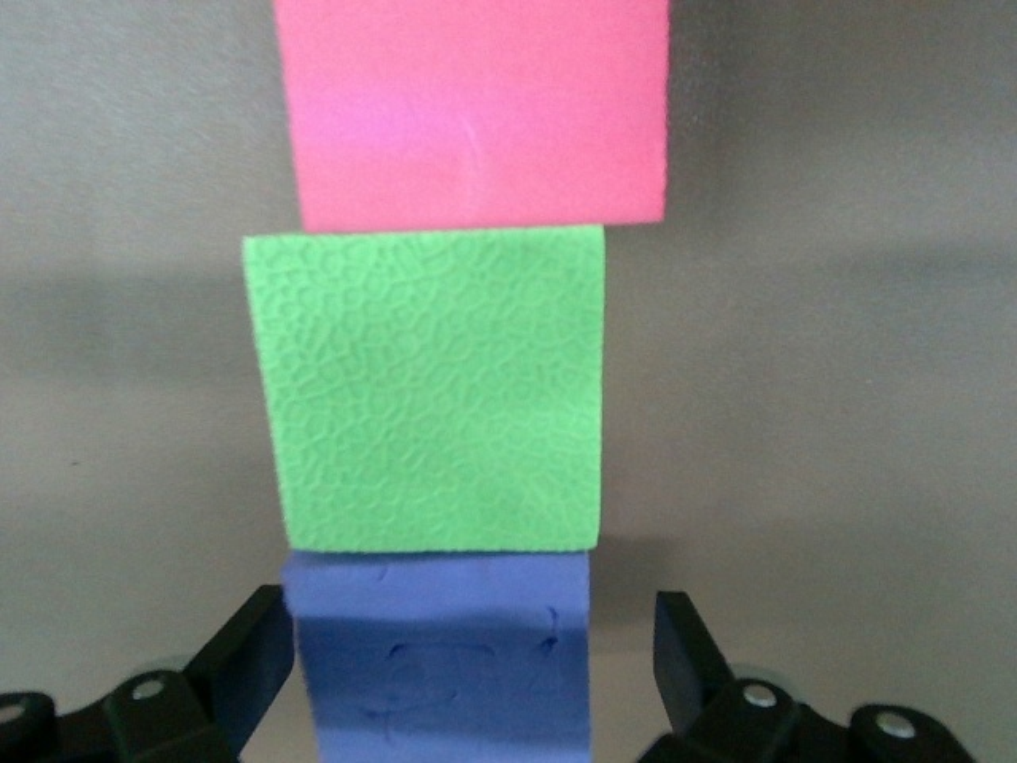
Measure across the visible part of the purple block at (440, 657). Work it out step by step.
True span: about 5.8 cm
Opposite edges: (302, 657), (587, 657)
Span in pixels = 587 - 302 = 285 px
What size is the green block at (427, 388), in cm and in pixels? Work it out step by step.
True span: about 6.0 cm
Opposite edges: (266, 388), (599, 388)
Span in pixels = 599 - 266 = 333 px
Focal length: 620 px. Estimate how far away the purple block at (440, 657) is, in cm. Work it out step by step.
Distance from the camera = focal length * true span / span in pixels = 620 * 5.8 / 285 = 12.6 cm
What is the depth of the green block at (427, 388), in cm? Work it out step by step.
Distance from the camera = focal length * true span / span in pixels = 620 * 6.0 / 333 = 11.2 cm
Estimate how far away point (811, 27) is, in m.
0.137
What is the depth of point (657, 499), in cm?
17.5
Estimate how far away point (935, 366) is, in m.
0.160
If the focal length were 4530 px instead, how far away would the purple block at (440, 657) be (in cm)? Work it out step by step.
Distance from the camera = focal length * true span / span in pixels = 4530 * 5.8 / 285 = 92.2 cm
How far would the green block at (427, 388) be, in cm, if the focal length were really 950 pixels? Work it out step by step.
Distance from the camera = focal length * true span / span in pixels = 950 * 6.0 / 333 = 17.1 cm
